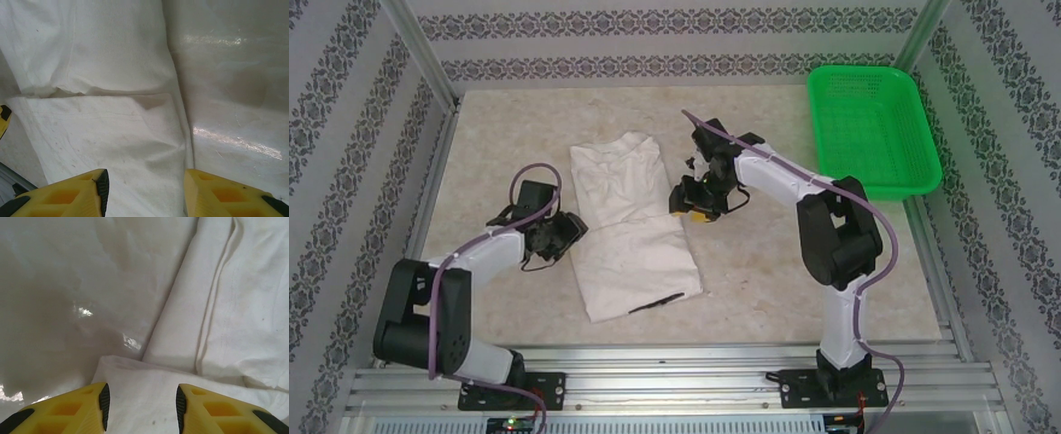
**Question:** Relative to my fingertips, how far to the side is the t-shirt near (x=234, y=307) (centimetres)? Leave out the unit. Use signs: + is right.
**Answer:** 7.9

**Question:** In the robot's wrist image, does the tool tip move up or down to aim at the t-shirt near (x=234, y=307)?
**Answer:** up

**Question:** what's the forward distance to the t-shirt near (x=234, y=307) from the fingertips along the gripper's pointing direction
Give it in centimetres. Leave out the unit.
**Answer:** 7.6

